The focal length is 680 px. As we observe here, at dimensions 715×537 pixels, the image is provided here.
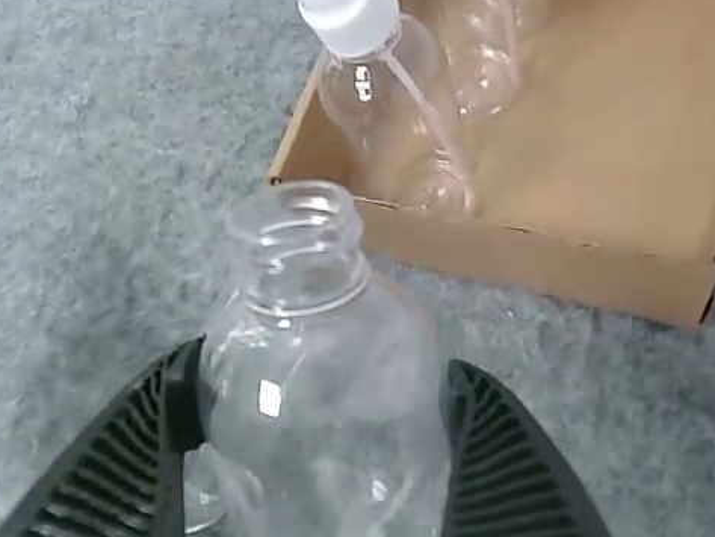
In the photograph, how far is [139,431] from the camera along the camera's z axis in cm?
10.6

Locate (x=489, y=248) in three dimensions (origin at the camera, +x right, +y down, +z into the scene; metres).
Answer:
(0.045, -0.007, 0.233)

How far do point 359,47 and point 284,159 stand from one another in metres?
0.07

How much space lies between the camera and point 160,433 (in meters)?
0.11

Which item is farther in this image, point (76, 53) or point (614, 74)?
point (76, 53)

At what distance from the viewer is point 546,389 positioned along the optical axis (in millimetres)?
243

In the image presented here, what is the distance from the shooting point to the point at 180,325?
29.6 cm

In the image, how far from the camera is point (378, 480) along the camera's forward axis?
0.12 m

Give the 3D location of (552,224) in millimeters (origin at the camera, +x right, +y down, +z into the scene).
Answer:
(76, -17, 269)

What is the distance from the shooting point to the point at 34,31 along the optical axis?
0.44 metres

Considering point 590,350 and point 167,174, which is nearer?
point 590,350

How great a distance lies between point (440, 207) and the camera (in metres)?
0.28

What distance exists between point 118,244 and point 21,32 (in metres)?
0.21

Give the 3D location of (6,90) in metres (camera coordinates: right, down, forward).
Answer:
(-0.218, -0.111, 0.416)

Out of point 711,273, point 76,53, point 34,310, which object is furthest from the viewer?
point 76,53

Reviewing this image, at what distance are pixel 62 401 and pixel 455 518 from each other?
0.25m

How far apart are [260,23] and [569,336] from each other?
24.3cm

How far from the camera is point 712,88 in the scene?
27.8 centimetres

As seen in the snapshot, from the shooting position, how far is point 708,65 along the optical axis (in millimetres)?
282

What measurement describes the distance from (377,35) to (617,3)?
16.8cm

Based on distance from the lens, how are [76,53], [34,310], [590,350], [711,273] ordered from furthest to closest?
1. [76,53]
2. [34,310]
3. [590,350]
4. [711,273]

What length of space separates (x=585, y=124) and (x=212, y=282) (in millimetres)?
173

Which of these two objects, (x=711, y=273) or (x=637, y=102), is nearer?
(x=711, y=273)
